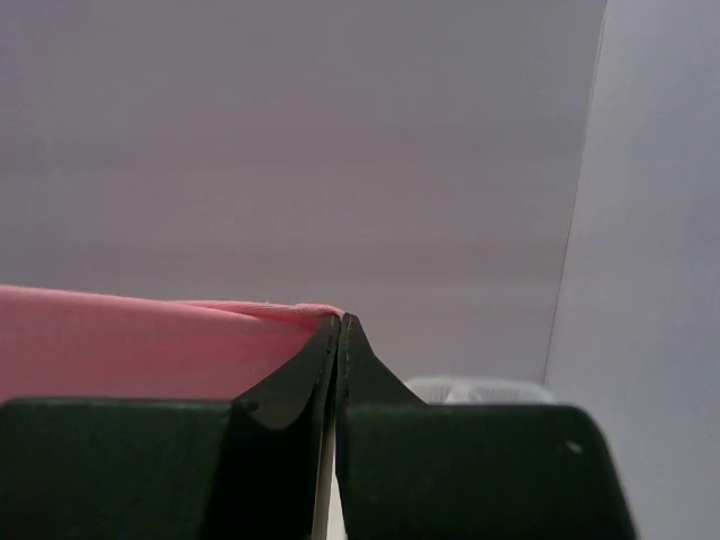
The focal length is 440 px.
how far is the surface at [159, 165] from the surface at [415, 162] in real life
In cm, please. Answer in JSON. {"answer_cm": 40.1}
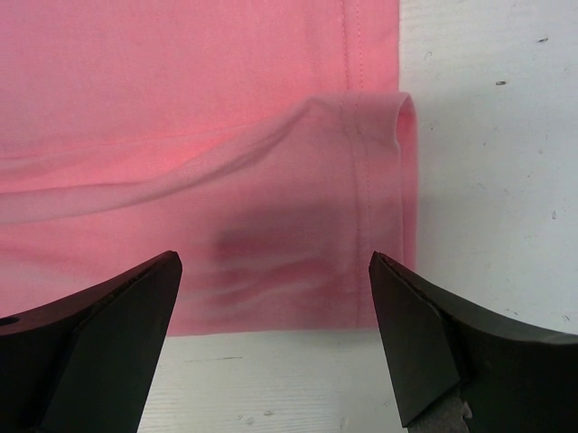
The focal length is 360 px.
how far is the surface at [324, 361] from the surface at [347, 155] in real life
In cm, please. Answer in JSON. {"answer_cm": 12.8}
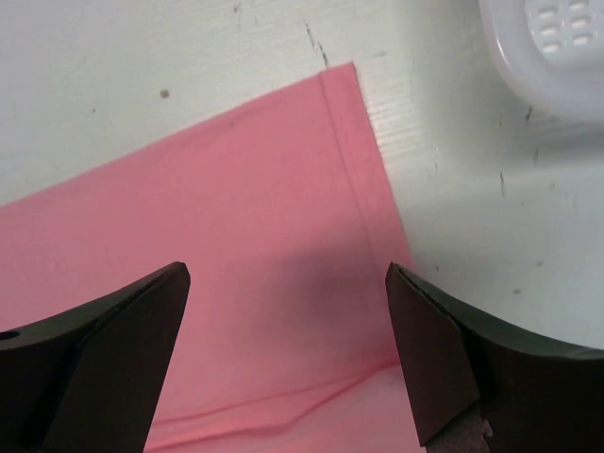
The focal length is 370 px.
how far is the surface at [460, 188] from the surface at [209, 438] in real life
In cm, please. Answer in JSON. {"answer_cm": 25.6}
